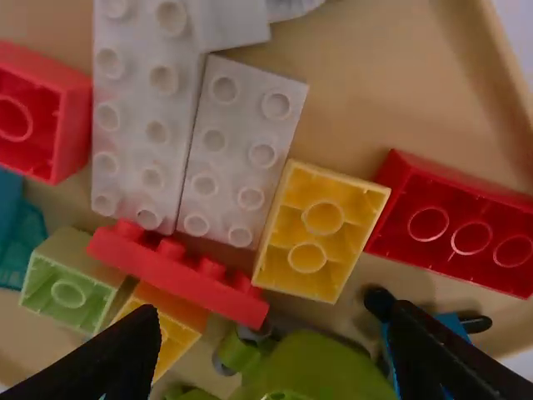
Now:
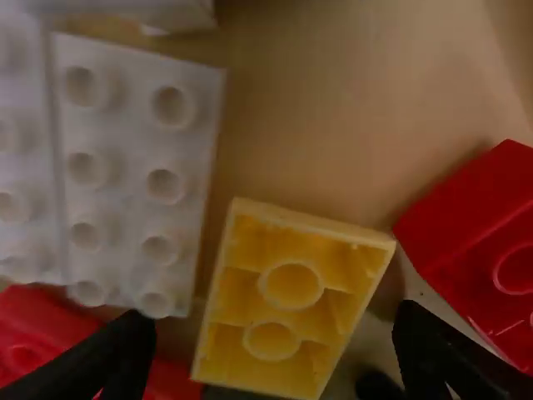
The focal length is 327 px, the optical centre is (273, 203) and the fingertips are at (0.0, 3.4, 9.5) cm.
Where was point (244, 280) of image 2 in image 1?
[291, 216]
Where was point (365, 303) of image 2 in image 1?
[369, 232]
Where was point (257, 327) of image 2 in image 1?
[298, 248]
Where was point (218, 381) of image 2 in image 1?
[269, 286]
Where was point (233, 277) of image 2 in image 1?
[285, 213]
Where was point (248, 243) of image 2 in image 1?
[297, 190]
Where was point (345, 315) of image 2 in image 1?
[356, 241]
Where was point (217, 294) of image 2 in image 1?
[275, 224]
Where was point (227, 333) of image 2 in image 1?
[276, 253]
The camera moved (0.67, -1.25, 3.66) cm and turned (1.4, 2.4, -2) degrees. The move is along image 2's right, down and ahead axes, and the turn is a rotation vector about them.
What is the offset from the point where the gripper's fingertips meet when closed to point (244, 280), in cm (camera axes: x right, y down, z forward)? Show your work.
Match in image 1: (291, 216)
Lens distortion: small
Corrected for the turn = (291, 216) rotated by (-1.4, -2.4, 2) degrees = (277, 224)
Shift in y = 224 - 280 = -56 px
Pixels from centre = 224 - 203 = 21 px
Depth = (focal length * move down - pixels from centre * move ahead) / shift = (327 * (-1.25) - 21 * 3.66) / (-56) = (-408.75 - 76.86) / (-56) = -485.61 / (-56) = 8.7 cm
Right of the camera = (x - centre x) * depth / focal length = (244 - 273) * 8.7 / 327 = -0.8 cm
Down from the camera = (y - centre y) * depth / focal length = (280 - 203) * 8.7 / 327 = 2.0 cm
From the fingertips = (right, down, depth) - fingertips = (-0.8, 2.0, 8.7) - (0.0, 3.4, 9.5) = (-0.8, -1.4, -0.8) cm
Between the fingers? maybe
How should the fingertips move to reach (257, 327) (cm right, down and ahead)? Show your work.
Match in image 1: (298, 248)
Lens distortion: small
Corrected for the turn = (298, 248) rotated by (-1.4, -2.4, 2) degrees = (283, 257)
Shift in y = 257 - 327 = -70 px
Pixels from centre = 257 - 203 = 54 px
Depth = (focal length * move down - pixels from centre * move ahead) / shift = (327 * (-1.25) - 54 * 3.66) / (-70) = (-408.75 - 197.64) / (-70) = -606.39 / (-70) = 8.7 cm
Right of the camera = (x - centre x) * depth / focal length = (257 - 273) * 8.7 / 327 = -0.4 cm
Down from the camera = (y - centre y) * depth / focal length = (327 - 203) * 8.7 / 327 = 3.3 cm
From the fingertips = (right, down, depth) - fingertips = (-0.4, 3.3, 8.7) - (0.0, 3.4, 9.5) = (-0.4, -0.1, -0.8) cm
Between the fingers? yes
